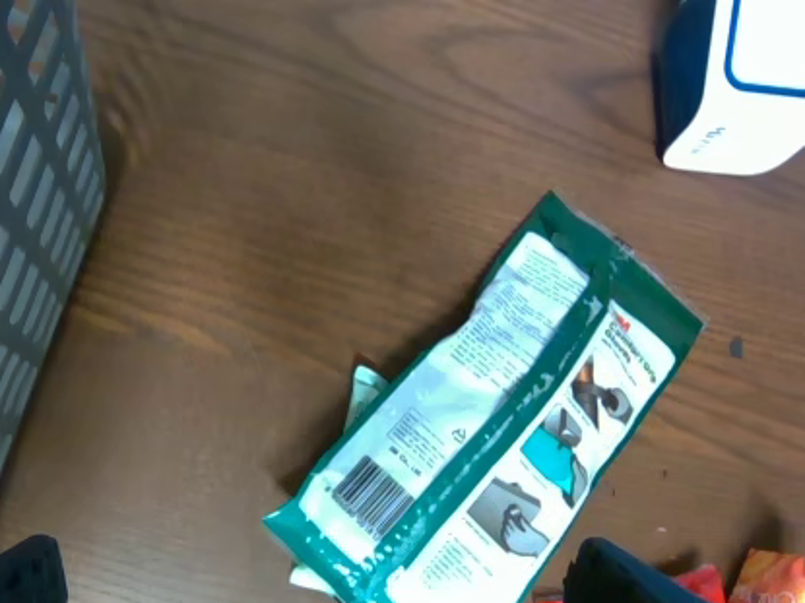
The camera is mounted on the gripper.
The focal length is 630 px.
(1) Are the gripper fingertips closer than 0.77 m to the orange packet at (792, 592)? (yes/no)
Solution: yes
